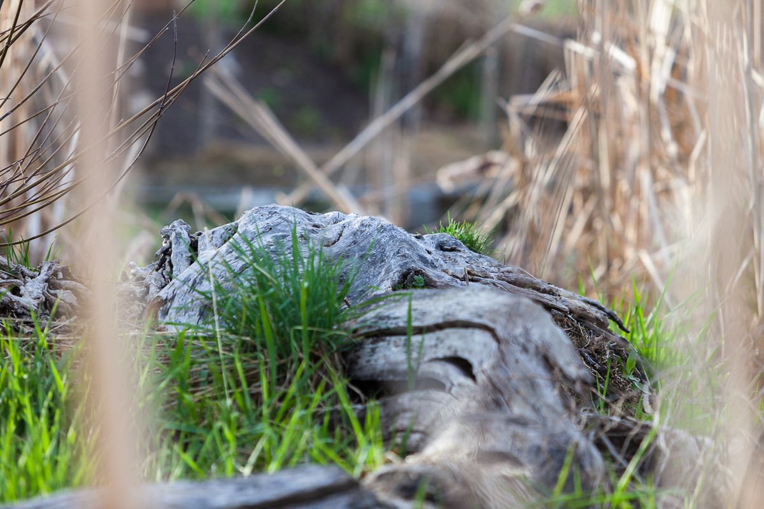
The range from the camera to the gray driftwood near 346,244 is 1.23 m.
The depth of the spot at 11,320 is 1.13 m.
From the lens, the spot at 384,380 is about 1.05 m away.
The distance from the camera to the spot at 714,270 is 1.44 m.
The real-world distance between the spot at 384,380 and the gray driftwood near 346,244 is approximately 0.26 m.
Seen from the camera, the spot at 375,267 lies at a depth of 1.21 m.
